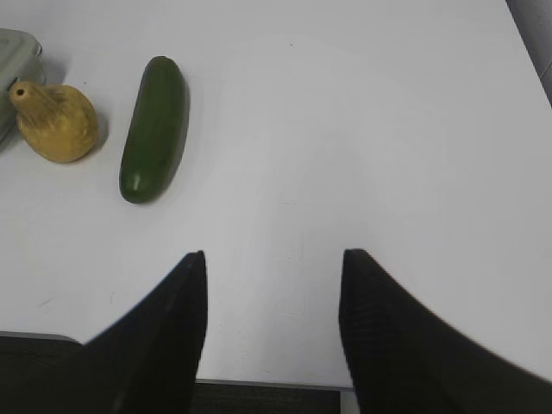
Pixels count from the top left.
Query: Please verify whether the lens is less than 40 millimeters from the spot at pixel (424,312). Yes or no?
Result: No
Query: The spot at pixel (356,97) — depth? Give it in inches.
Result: 18.6 inches.
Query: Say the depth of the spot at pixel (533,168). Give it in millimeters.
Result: I'd estimate 422 millimeters.
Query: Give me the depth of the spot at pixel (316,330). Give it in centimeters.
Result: Roughly 33.0 centimeters from the viewpoint.
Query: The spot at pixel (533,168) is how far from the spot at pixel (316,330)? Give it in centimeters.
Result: Best guess: 27.5 centimeters.
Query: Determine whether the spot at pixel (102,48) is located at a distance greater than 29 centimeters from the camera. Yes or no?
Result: Yes
